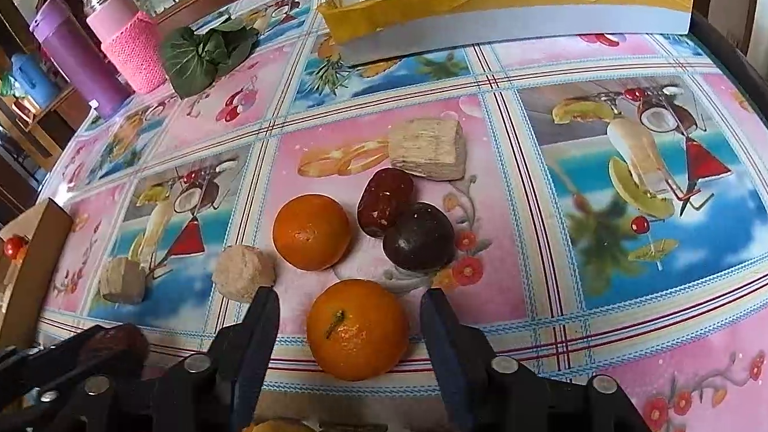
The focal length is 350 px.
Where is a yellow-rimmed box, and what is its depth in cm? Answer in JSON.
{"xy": [379, 10], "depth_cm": 19.9}
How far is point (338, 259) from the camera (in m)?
0.15
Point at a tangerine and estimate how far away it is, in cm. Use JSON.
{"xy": [357, 324], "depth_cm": 10.6}
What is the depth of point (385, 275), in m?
0.14
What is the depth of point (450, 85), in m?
0.20
